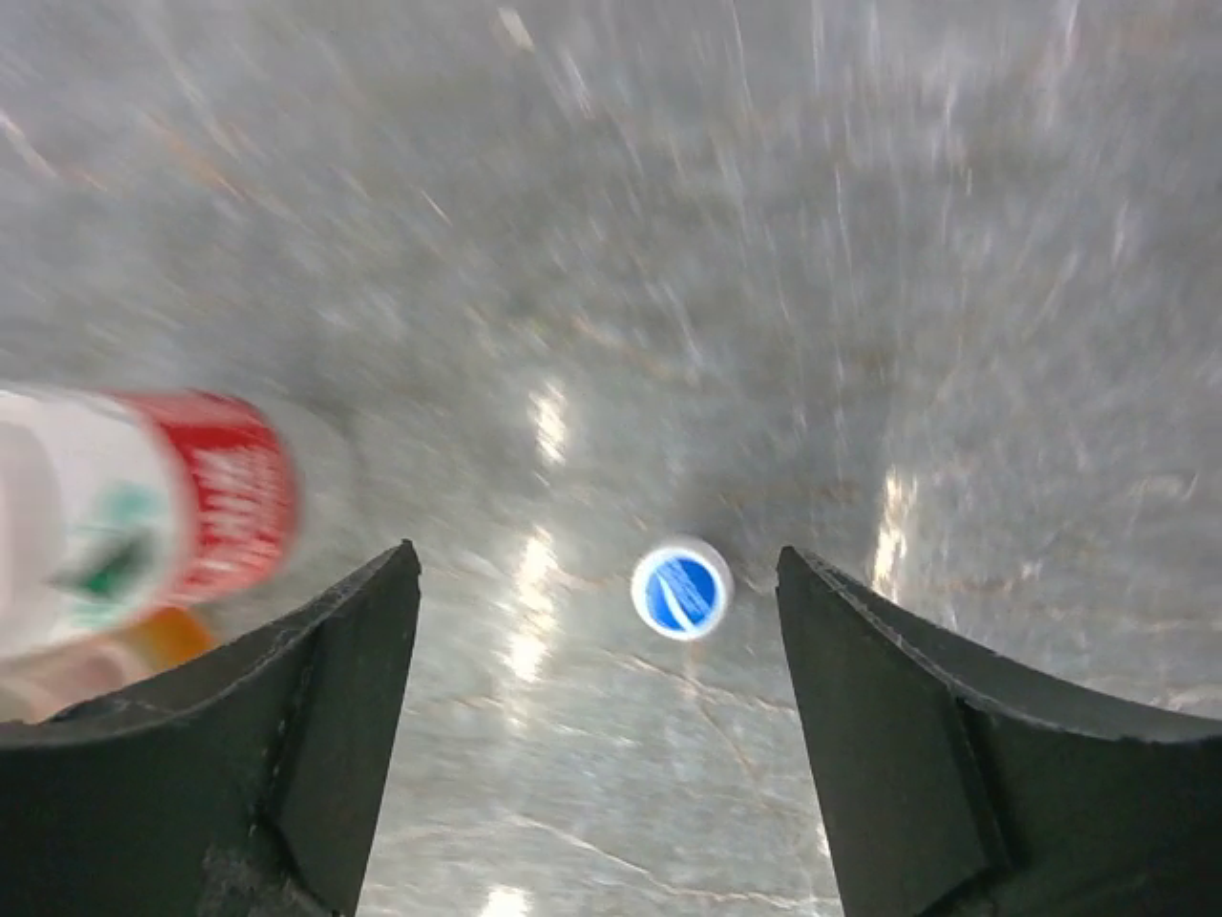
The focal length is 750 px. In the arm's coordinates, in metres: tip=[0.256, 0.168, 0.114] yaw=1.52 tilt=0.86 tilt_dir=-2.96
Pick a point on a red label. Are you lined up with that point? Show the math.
Red label: at (231, 457)
Spot straight below the gripper: (682, 511)
Gap right in the picture: about -0.118 m
Gap up in the picture: about 0.020 m
Picture right, in the arm's axes = (cos(yaw), sin(yaw)) = (cos(1.52), sin(1.52)) = (0.051, 0.999)
Picture up, in the arm's axes = (-sin(yaw), cos(yaw)) = (-0.999, 0.051)
Move = gap right * picture right + gap up * picture up = -0.118 * (0.051, 0.999) + 0.020 * (-0.999, 0.051) = (-0.026, -0.117) m
Goal = tip + move = (0.256, 0.168) + (-0.026, -0.117) = (0.230, 0.051) m
Length of the move = sqrt((-0.026)^2 + (-0.117)^2) = 0.120 m
Lined up (within 0.02 m)? 0.120 >= 0.02, so no
